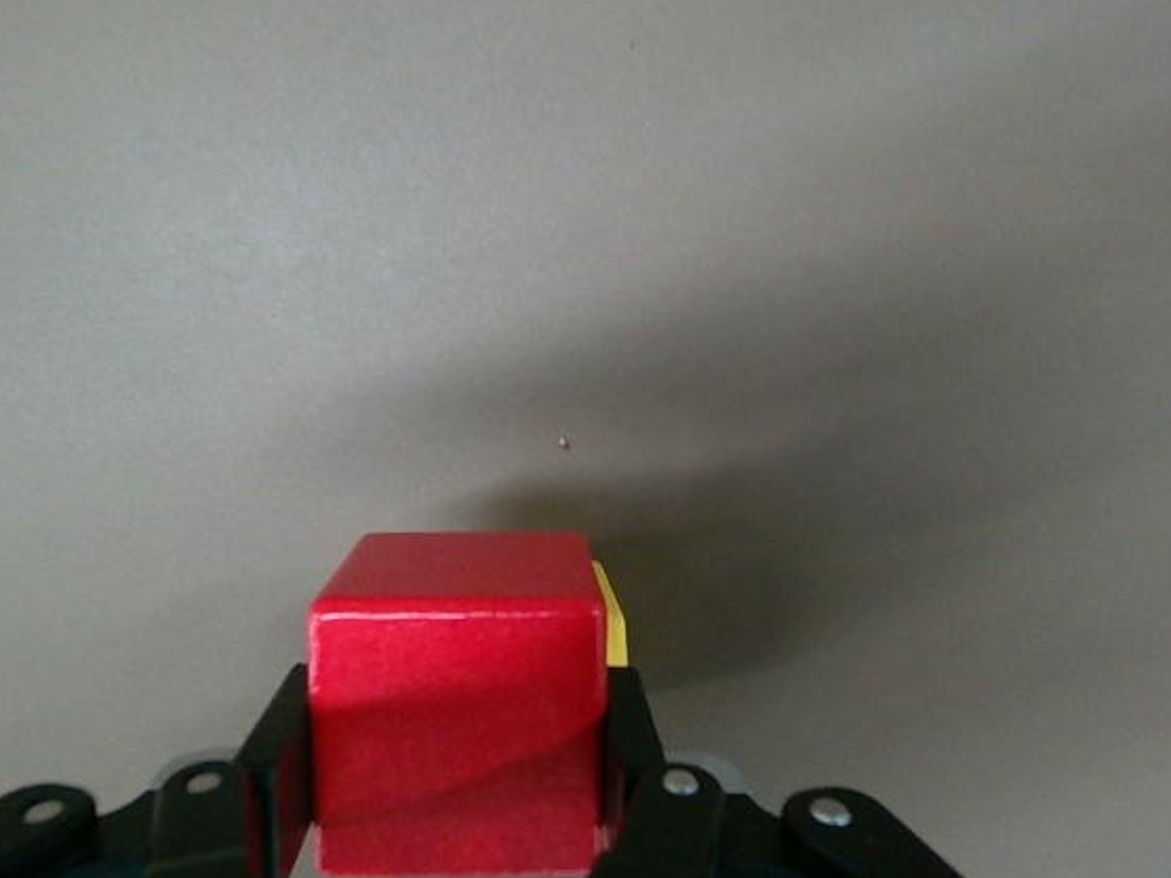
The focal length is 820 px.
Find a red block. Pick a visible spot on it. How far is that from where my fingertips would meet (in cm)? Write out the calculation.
Where the fingertips would meet: at (462, 709), depth ≈ 16.4 cm
Red block: at (458, 643), depth ≈ 13.5 cm
Forward = object depth - fingertip depth = 13.5 - 16.4 = -2.9 cm
Right of the fingertips ≈ 0.1 cm
Down from the fingertips ≈ -2.2 cm
Distance = √(forward² + right² + down²) = √((-2.9)² + 0.1² + (-2.2)²) = 3.6 cm
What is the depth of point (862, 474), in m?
0.264
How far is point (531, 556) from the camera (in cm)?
16.5
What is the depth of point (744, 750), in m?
0.275
